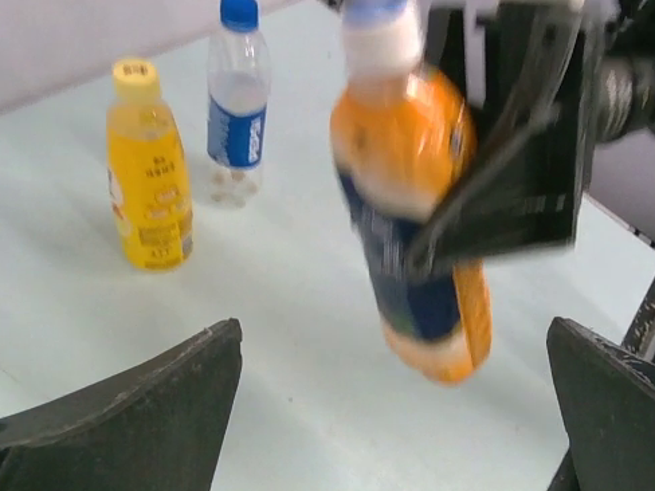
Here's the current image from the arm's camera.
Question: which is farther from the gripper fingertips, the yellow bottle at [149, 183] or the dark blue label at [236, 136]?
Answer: The dark blue label

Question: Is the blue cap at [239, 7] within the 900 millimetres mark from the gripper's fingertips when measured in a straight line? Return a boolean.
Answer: True

